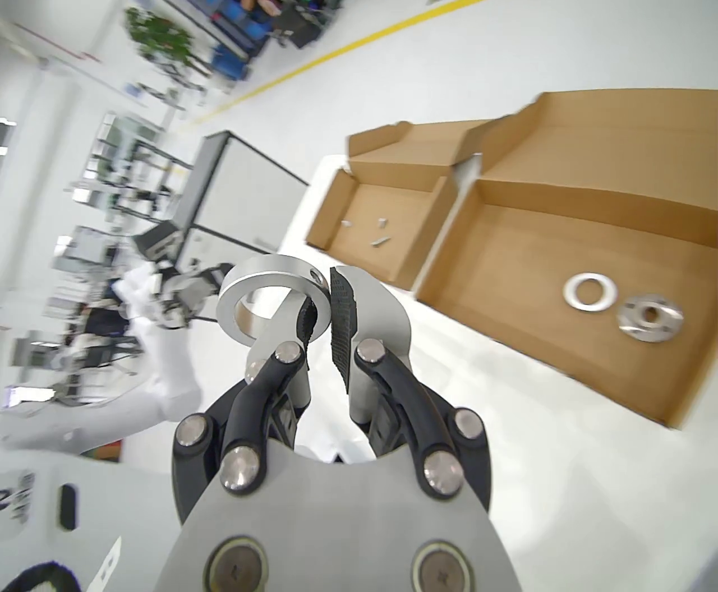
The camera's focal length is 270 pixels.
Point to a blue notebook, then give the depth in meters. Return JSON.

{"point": null, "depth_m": null}

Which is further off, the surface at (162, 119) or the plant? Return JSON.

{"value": "surface at (162, 119)"}

